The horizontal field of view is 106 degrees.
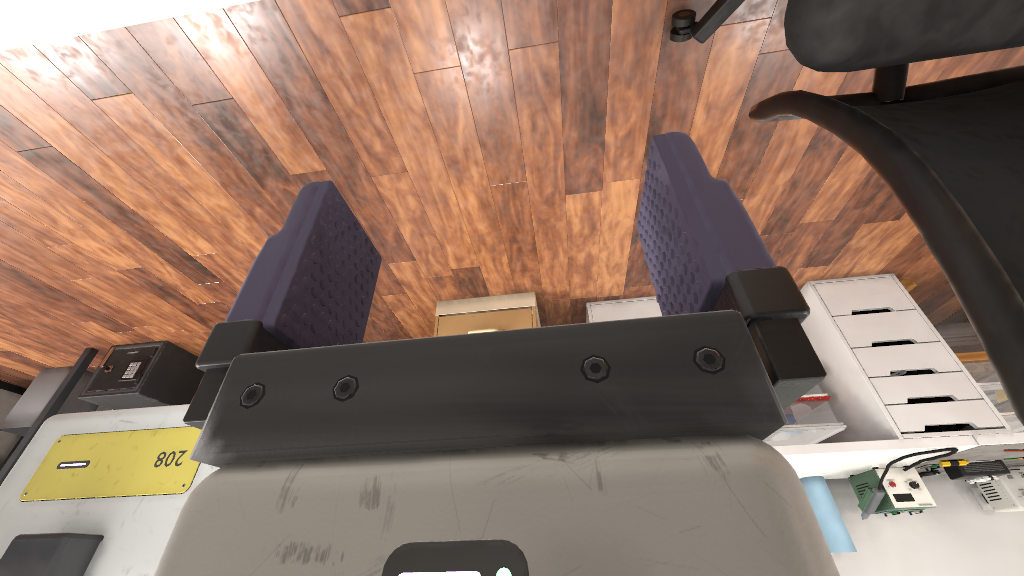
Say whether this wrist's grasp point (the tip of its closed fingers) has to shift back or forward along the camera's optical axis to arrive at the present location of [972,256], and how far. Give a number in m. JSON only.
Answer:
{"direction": "forward", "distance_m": 0.197}

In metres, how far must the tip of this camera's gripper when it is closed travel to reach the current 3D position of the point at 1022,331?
0.438

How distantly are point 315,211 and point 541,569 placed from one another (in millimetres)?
103

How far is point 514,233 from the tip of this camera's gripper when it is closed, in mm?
1367

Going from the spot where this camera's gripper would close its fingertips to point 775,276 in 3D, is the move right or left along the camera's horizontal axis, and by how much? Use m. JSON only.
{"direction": "right", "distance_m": 0.056}

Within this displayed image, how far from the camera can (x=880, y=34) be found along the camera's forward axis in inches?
19.50

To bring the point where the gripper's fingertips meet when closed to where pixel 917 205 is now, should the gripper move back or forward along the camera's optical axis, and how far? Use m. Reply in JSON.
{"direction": "forward", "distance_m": 0.233}

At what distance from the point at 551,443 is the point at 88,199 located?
1934mm

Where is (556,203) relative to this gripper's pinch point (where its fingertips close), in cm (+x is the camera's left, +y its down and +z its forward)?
(-16.2, -27.1, 123.6)

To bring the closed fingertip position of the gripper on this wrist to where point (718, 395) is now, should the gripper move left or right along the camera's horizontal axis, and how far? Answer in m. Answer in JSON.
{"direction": "right", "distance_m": 0.036}

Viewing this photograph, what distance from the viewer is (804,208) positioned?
1.407 meters

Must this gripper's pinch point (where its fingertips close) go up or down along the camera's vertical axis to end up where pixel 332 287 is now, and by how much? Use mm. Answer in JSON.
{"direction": "down", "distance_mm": 27}

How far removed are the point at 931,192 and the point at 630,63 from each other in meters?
0.802

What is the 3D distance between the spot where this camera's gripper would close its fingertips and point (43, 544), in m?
0.556

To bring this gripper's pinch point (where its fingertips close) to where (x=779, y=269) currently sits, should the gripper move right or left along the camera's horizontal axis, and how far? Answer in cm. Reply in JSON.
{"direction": "right", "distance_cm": 5.7}

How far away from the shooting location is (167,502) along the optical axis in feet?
1.315

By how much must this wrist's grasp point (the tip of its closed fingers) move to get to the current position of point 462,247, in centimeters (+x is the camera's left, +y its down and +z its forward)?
(19.2, -13.4, 141.3)

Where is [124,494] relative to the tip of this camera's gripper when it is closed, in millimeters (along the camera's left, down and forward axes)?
(407, 247, 282)

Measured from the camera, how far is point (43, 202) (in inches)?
51.80

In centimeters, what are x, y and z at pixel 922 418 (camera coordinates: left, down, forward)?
(-146.9, 46.7, 138.3)
